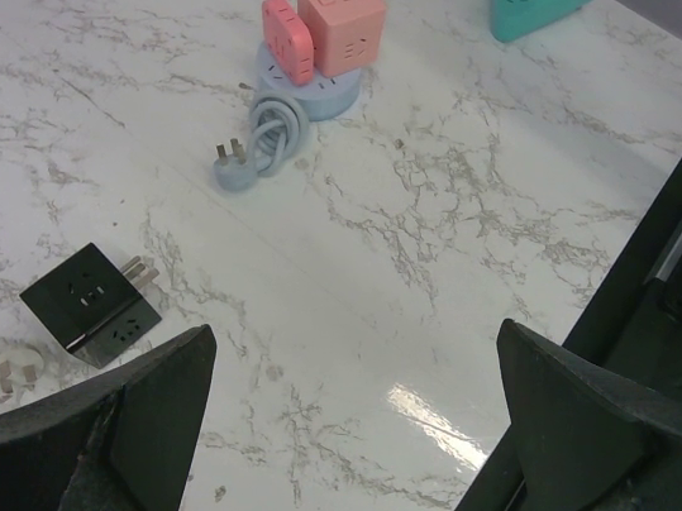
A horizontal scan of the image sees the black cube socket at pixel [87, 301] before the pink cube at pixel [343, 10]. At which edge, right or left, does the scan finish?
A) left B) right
B)
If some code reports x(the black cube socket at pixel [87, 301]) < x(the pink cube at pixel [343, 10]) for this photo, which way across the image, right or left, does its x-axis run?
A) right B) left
A)
